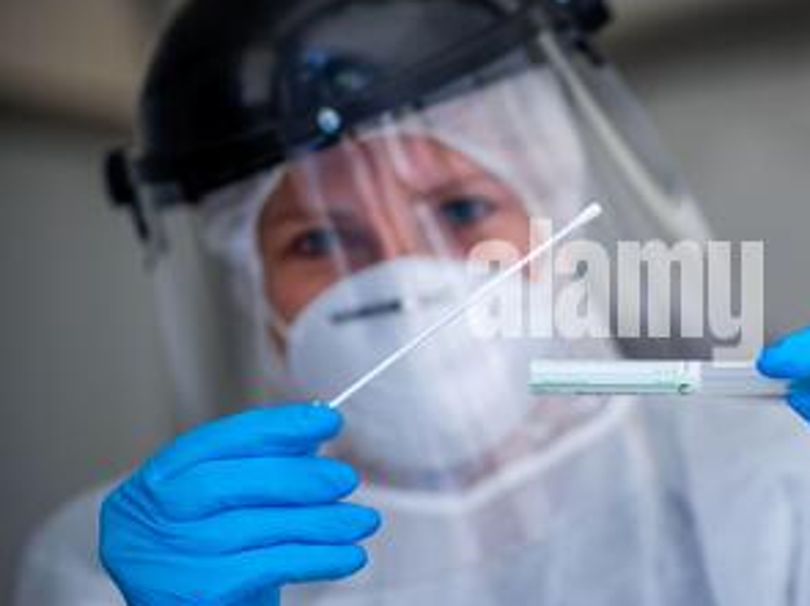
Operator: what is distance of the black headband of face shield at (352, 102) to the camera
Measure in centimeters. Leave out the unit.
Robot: 79.5
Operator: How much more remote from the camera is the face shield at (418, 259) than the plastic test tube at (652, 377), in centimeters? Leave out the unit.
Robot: 14.9
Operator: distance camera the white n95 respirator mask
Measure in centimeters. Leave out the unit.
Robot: 82.1
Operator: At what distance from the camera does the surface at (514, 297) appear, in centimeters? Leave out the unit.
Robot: 81.9
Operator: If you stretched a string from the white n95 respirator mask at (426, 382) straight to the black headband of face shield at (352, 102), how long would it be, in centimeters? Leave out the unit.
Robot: 13.8
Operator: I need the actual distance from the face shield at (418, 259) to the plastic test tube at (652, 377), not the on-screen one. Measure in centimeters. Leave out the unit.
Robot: 19.2
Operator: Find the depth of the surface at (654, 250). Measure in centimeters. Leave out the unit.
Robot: 83.6
